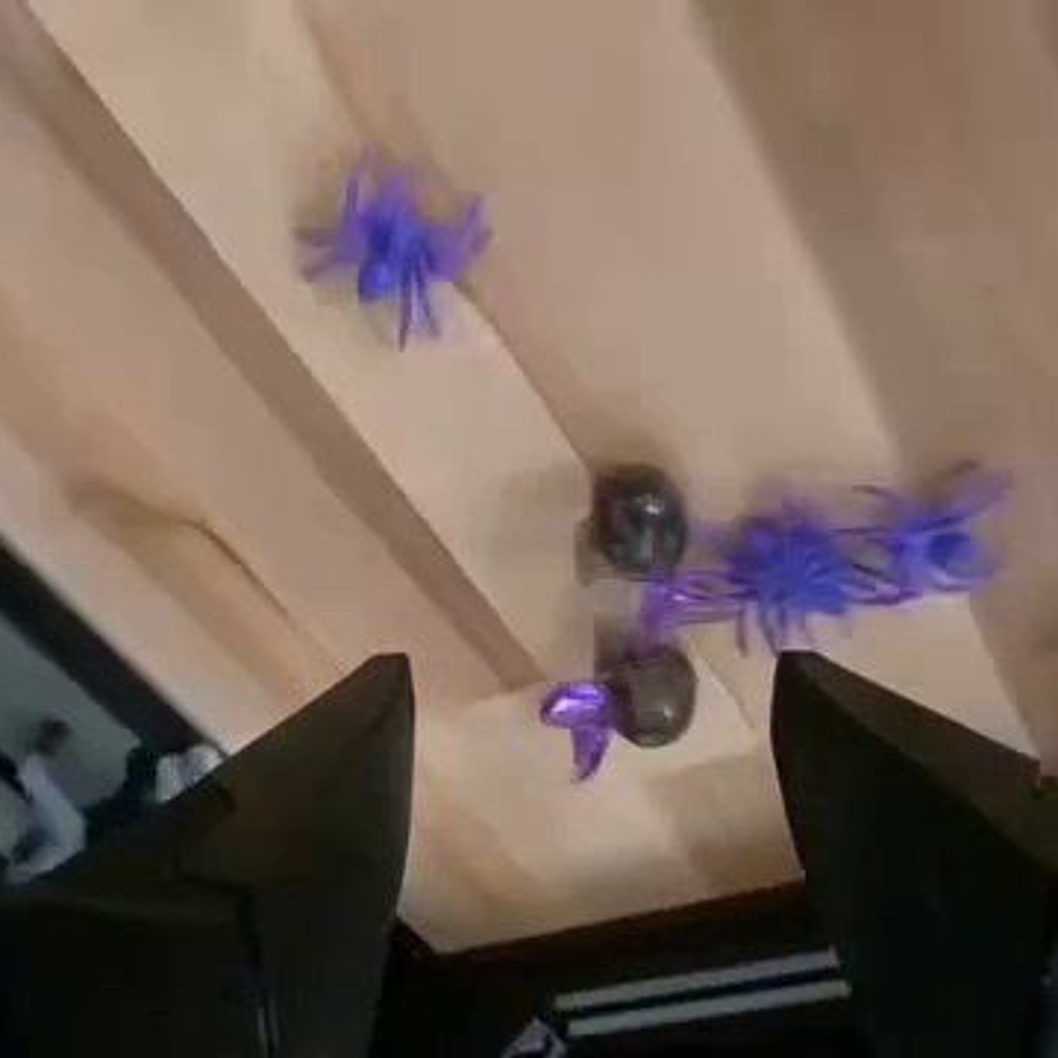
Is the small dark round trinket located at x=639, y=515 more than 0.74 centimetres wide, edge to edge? Yes
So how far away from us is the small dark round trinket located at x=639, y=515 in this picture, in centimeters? 18.0 centimetres
